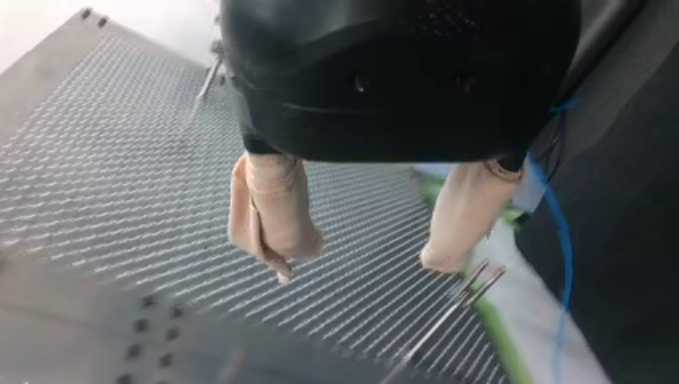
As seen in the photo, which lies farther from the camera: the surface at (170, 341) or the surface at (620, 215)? Of the surface at (170, 341) and the surface at (620, 215), the one farther from the camera is the surface at (620, 215).
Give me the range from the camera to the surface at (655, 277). The distance from the camera to the surface at (655, 277) comes out to 93.8 centimeters.
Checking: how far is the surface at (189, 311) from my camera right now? From where the picture was taken, the surface at (189, 311) is about 49.9 centimeters away.
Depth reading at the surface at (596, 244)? In camera coordinates, the surface at (596, 244) has a depth of 108.2 centimeters.
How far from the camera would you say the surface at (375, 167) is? The image puts the surface at (375, 167) at a depth of 110.2 centimeters.
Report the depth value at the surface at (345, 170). The surface at (345, 170) lies at roughly 99.8 centimeters from the camera.
